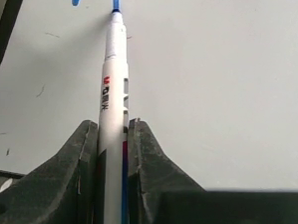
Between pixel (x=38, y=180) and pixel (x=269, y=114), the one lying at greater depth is pixel (x=269, y=114).
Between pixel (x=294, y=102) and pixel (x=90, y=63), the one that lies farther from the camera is pixel (x=294, y=102).
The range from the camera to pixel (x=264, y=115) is 26 centimeters.
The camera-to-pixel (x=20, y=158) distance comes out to 27 centimeters.
